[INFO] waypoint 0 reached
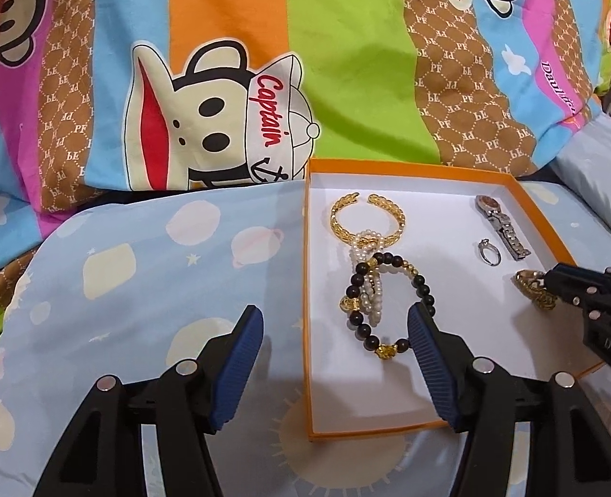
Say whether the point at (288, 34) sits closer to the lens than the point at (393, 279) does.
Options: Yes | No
No
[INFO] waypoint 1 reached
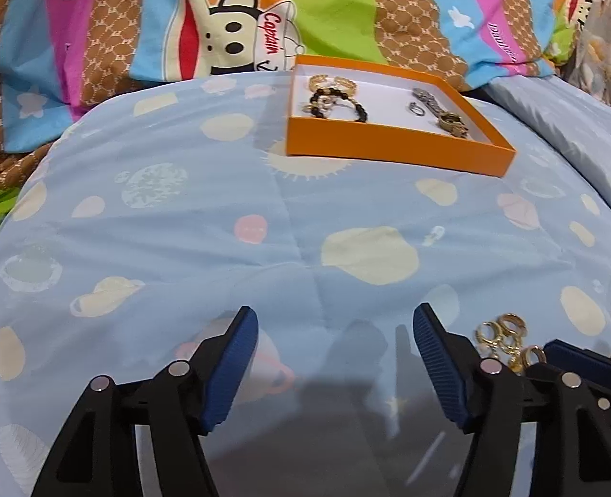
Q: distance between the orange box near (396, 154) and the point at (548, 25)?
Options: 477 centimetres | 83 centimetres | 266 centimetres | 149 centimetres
83 centimetres
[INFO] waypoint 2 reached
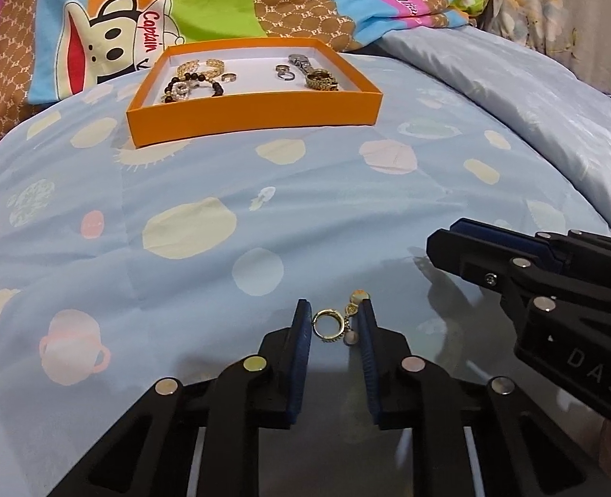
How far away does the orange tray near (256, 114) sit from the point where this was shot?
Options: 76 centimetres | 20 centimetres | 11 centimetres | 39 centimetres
20 centimetres
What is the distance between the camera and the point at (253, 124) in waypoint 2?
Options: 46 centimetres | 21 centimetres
21 centimetres
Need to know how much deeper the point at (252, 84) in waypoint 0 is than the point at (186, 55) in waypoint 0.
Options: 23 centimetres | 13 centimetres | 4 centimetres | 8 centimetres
4 centimetres
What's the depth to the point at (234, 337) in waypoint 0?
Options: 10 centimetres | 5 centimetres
10 centimetres
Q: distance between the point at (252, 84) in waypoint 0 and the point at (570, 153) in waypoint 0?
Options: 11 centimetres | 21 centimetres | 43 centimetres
43 centimetres
